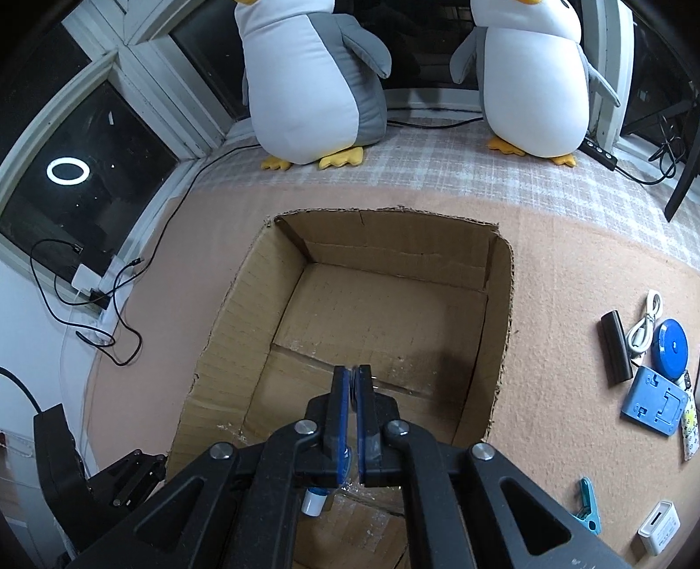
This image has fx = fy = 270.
- nearer the camera, the cap near (314, 502) or pixel (489, 389): pixel (489, 389)
- nearer the camera, the box near (245, 280) or pixel (219, 101): the box near (245, 280)
- nearer the camera, pixel (350, 315) or pixel (545, 380): pixel (545, 380)
- nearer the camera, pixel (285, 161) or pixel (141, 193): pixel (285, 161)
- 3D dist the box near (245, 280) to the cap near (314, 502): 16.2 cm
- pixel (327, 301) observed depth: 21.7 cm
- distance from pixel (489, 389) to pixel (285, 161): 35.9 cm
